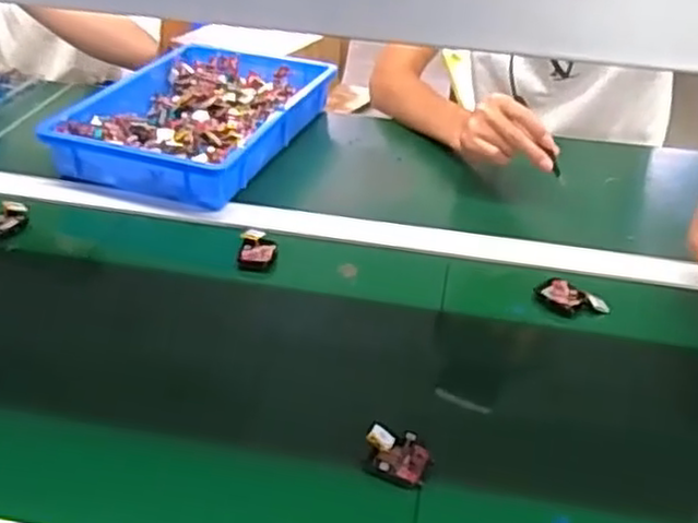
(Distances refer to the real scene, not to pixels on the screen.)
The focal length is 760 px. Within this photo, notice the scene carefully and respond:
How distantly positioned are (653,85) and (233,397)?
769mm

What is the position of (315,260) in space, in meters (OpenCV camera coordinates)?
(-0.035, -0.001, 0.784)

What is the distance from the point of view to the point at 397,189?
957mm

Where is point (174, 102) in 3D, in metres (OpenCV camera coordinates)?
(-0.233, -0.213, 1.015)

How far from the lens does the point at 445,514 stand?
1.788ft

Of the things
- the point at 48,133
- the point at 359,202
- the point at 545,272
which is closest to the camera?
the point at 545,272

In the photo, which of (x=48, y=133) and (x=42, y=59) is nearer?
(x=48, y=133)

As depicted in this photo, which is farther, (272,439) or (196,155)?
(196,155)

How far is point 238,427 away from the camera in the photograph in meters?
0.615

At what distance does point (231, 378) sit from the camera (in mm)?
633

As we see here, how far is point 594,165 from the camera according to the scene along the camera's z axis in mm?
1139

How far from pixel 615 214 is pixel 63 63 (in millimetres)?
861

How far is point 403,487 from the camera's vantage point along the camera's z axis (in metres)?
0.569

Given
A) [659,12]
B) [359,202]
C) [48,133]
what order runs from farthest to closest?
1. [359,202]
2. [48,133]
3. [659,12]

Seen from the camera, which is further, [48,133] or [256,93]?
[256,93]

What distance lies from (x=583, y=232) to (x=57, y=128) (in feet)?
2.368

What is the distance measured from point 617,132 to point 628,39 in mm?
868

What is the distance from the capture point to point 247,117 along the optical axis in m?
0.999

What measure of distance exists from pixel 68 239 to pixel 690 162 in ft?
2.772

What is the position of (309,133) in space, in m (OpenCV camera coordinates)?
(-0.054, -0.175, 1.043)

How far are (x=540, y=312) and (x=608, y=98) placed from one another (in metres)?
0.461

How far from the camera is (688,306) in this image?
0.710 metres

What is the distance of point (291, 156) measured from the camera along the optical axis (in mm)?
1039
